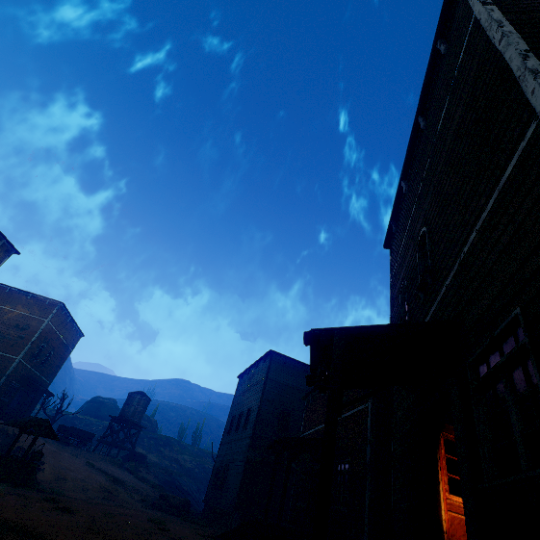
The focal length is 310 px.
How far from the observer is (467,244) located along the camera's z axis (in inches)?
186

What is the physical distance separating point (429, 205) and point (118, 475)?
29.2 meters

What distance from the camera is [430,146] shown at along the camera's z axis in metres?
7.88

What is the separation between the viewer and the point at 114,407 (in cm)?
5987

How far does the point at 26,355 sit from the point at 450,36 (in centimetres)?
3641

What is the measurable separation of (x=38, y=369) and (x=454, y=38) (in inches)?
1541

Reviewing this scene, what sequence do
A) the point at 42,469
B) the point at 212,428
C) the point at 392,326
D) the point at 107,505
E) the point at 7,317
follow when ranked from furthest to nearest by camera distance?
the point at 212,428 > the point at 7,317 > the point at 42,469 > the point at 107,505 > the point at 392,326

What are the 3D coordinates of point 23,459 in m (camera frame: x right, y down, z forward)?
(-9.55, 7.39, 11.80)

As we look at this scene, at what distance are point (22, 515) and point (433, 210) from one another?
1120 cm

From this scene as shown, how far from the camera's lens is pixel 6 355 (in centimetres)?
2749

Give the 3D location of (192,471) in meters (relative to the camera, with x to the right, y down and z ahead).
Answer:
(-10.28, 26.88, 40.03)

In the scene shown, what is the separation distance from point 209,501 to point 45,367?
22337mm

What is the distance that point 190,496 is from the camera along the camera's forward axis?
32.2m

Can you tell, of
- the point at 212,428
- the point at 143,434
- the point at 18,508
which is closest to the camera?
the point at 18,508

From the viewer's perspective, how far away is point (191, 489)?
34635 mm

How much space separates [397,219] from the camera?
11.8 metres

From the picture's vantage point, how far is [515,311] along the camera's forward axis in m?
3.17

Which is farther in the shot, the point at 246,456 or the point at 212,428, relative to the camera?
the point at 212,428

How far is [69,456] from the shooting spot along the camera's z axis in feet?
73.0

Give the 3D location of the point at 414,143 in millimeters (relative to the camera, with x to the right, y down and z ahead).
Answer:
(4521, -3905, 9697)

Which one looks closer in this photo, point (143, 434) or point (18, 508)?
point (18, 508)

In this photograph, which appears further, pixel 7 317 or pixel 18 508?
pixel 7 317

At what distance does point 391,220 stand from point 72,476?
22442 millimetres
